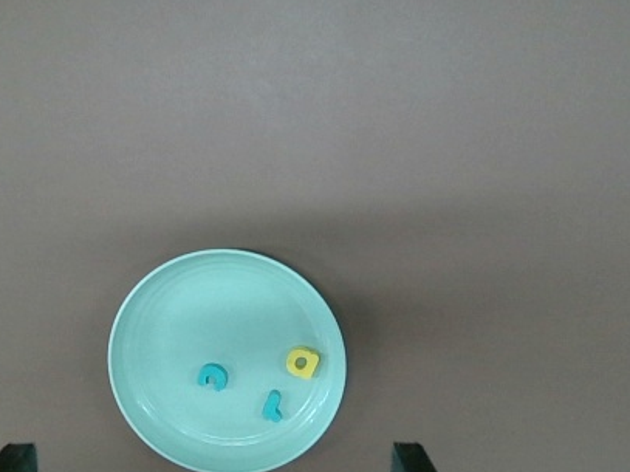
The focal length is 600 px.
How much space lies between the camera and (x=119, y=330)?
1.597ft

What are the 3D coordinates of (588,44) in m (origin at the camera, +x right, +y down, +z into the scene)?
(0.209, -0.147, 0.479)

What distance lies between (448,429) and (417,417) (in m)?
0.029

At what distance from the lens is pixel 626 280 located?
1.683 feet

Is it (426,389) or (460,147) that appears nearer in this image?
(460,147)

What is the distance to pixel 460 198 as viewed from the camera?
1.633 feet

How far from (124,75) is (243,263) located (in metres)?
0.182

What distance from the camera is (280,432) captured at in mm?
517

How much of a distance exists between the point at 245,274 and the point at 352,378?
0.422 ft

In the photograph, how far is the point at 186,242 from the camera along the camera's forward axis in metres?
0.497

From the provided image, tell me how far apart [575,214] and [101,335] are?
0.407 metres

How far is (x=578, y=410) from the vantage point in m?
0.531

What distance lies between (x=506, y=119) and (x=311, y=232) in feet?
0.583

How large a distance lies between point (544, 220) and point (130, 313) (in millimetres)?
346

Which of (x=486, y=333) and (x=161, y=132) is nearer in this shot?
(x=161, y=132)

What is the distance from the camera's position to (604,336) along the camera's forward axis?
1.707 feet

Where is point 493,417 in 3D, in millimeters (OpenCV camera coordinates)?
(150, 155, 530)

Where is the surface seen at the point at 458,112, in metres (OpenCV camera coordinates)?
(0.112, -0.098, 0.485)

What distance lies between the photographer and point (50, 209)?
48.8 centimetres

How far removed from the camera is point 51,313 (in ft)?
1.652
